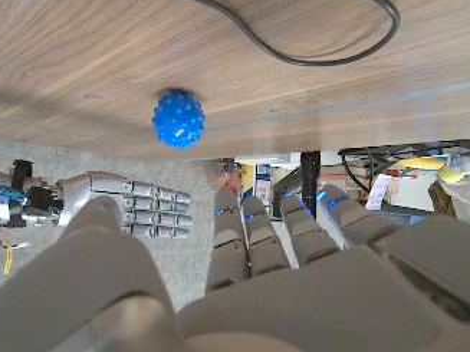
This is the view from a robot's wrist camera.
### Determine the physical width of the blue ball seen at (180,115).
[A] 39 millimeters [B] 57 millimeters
[B] 57 millimeters

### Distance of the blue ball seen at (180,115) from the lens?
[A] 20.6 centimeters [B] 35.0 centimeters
[B] 35.0 centimeters

